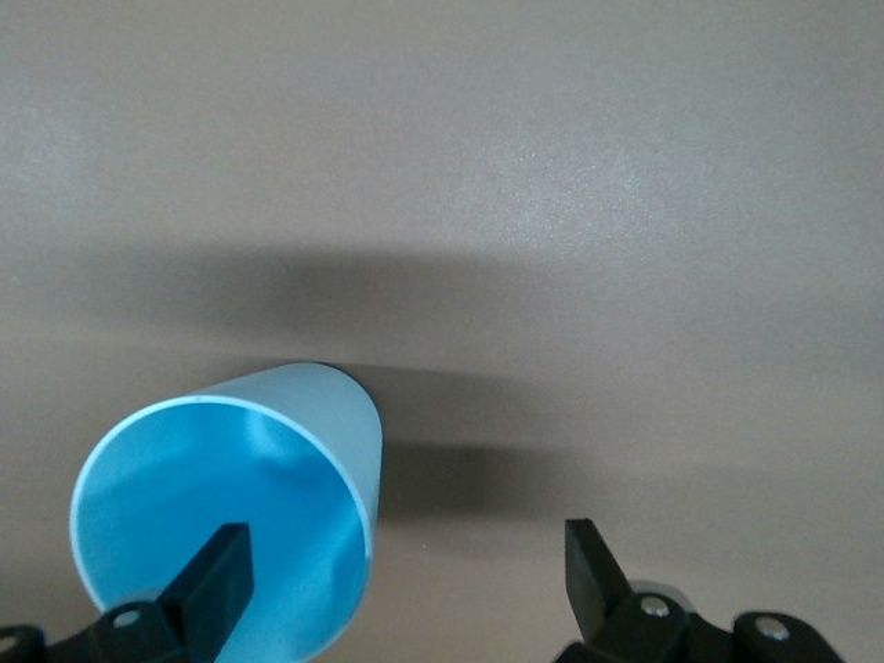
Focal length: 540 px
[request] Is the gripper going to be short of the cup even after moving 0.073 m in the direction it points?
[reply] no
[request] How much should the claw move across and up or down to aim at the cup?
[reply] 0.059 m to the left; 0.007 m up
